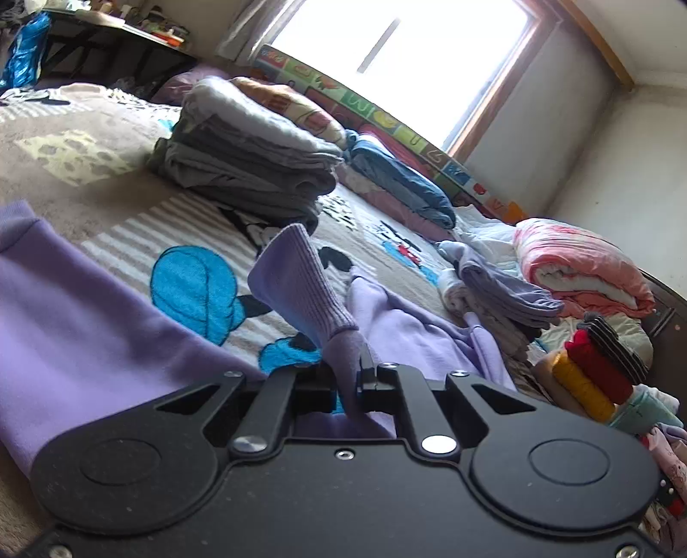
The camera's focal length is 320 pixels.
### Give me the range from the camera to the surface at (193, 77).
Roughly 110 centimeters.

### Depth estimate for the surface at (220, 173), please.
Roughly 37 centimeters.

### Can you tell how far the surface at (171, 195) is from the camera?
Roughly 32 centimeters.

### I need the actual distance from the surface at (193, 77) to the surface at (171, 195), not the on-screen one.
Roughly 121 centimeters.

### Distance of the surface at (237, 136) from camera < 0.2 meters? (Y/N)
N.

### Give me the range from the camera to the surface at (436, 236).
Roughly 129 centimeters.

